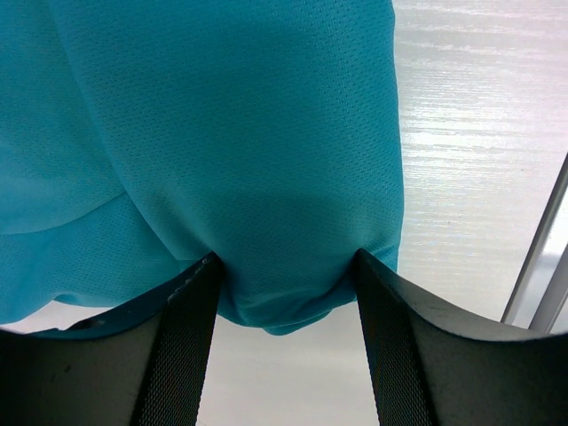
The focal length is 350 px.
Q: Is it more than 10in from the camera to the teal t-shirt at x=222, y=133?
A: no
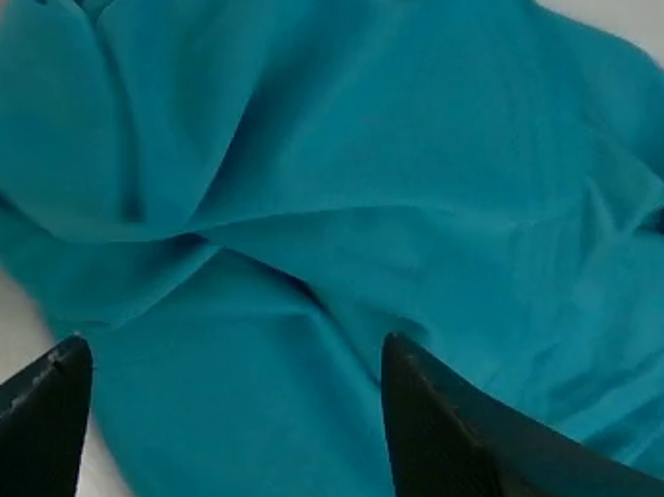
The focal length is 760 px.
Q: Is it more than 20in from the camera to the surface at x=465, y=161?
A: no
